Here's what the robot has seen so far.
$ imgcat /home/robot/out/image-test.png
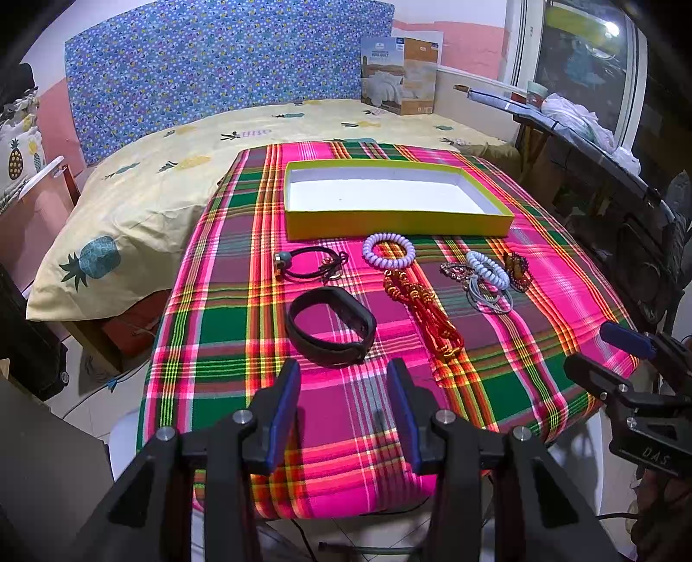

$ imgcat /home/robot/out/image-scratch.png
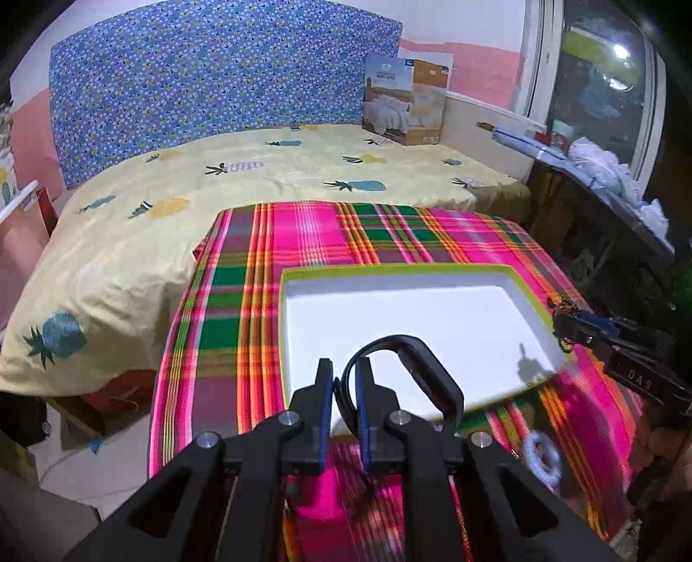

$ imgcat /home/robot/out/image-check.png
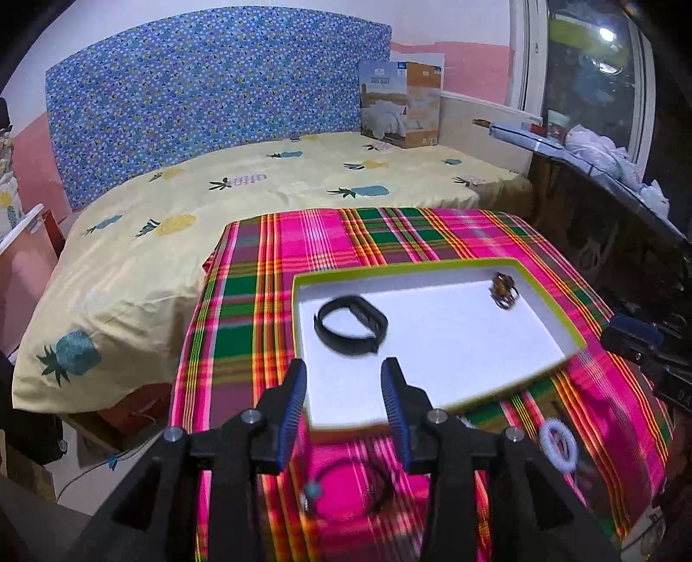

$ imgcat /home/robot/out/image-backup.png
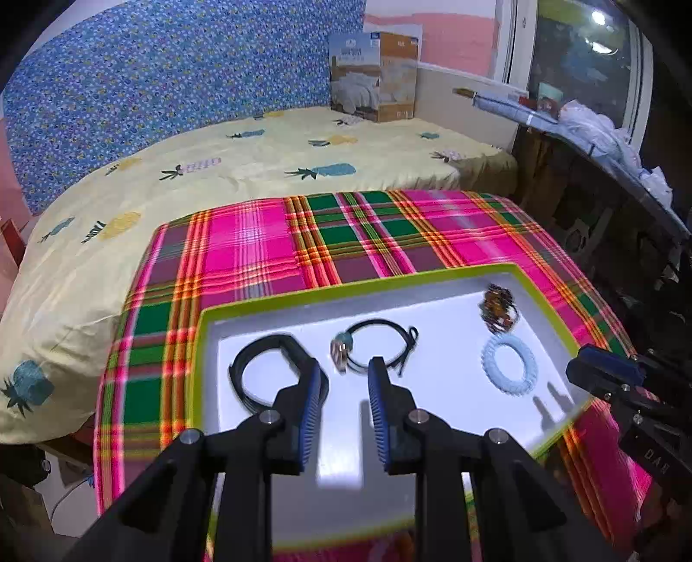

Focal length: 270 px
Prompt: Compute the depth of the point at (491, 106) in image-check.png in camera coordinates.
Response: 96 cm.

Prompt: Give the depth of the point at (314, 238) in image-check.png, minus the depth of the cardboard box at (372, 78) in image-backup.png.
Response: -59 cm.

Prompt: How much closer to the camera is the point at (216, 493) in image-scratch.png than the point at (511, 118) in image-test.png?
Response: 90 cm.

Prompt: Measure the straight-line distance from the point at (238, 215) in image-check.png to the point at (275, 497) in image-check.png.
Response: 59 cm.

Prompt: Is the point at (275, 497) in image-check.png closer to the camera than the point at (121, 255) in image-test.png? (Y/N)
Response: Y.

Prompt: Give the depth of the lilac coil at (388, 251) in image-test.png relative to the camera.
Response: 26 cm.

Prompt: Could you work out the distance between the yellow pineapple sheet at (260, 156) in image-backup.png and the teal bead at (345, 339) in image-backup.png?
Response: 72 cm.

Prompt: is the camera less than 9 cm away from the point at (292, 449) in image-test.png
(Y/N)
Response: N.

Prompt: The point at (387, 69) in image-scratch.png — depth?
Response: 102 cm.

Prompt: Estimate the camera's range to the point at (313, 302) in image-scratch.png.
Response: 26 cm.

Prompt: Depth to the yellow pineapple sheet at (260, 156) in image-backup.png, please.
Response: 68 cm.

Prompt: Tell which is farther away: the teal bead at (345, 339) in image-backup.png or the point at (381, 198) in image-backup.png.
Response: The point at (381, 198) in image-backup.png.

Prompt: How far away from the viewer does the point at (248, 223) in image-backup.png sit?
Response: 29 cm.

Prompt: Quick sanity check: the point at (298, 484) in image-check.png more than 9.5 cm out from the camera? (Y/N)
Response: Y.

